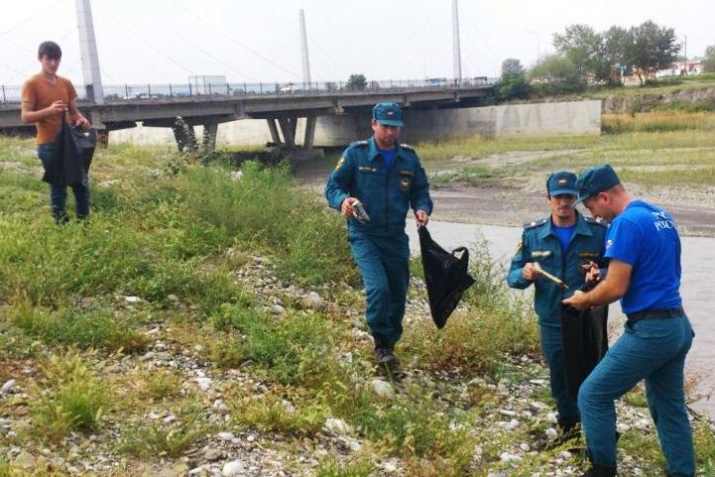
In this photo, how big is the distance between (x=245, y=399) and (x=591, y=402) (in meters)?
2.12

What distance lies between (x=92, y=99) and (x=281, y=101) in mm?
12334

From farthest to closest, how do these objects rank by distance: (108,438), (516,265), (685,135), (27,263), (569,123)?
(569,123) > (685,135) > (27,263) > (516,265) > (108,438)

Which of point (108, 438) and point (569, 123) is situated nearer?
point (108, 438)

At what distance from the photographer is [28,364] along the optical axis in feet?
14.8

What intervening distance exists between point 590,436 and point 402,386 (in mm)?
1649

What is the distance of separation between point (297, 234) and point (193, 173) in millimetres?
2983

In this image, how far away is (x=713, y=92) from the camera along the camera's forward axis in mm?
45531

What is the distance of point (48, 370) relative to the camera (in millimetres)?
4305

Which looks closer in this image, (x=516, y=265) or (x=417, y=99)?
(x=516, y=265)

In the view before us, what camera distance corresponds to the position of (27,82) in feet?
21.6

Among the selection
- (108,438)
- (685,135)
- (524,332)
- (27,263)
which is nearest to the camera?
(108,438)

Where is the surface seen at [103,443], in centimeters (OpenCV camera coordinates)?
(-142, 115, 373)

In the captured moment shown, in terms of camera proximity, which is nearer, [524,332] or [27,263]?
[27,263]

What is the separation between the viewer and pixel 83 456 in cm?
359

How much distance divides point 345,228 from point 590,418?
5.47 meters

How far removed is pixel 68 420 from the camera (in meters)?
3.74

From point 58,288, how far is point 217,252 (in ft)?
8.15

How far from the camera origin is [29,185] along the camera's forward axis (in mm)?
9328

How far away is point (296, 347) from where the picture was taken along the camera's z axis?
16.4 ft

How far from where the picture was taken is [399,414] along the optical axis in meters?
4.29

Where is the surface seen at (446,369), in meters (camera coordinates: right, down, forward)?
(0.77, 1.13, 5.76)

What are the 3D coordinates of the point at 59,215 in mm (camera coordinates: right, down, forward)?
(-3128, -239, 6980)
